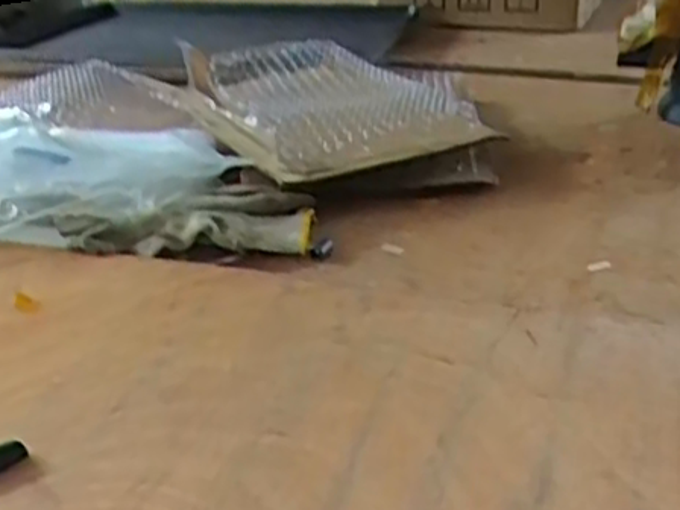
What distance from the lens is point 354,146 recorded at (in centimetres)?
88.1

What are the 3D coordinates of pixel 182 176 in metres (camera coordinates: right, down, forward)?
(-0.140, -0.070, 0.830)

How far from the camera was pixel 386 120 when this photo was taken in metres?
0.919

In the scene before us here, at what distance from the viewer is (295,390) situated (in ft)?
1.771

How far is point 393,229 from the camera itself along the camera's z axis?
0.814 m

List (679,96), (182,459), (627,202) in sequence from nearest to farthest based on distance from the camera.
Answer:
(182,459)
(627,202)
(679,96)

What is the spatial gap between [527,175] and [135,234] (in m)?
0.381

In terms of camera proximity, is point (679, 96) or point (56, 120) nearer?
point (56, 120)

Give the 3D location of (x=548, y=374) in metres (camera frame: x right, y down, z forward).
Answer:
(0.124, 0.071, 0.543)

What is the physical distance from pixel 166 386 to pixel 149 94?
2.312 feet

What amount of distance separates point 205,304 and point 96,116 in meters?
0.456

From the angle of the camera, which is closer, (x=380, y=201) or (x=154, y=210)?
(x=154, y=210)

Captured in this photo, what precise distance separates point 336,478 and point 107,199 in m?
0.395

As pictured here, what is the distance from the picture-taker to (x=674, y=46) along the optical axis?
1.063 meters

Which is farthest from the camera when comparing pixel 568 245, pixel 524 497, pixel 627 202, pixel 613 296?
pixel 627 202

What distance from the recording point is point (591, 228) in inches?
31.24

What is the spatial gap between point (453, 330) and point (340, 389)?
9.7cm

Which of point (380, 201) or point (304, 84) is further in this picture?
point (304, 84)

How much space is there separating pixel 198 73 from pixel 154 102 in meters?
0.121

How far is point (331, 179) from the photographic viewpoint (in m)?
0.856

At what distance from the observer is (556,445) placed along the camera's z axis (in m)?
0.478

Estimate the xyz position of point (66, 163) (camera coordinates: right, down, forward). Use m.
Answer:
(-0.244, -0.082, 0.831)

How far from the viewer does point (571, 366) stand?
1.789 ft
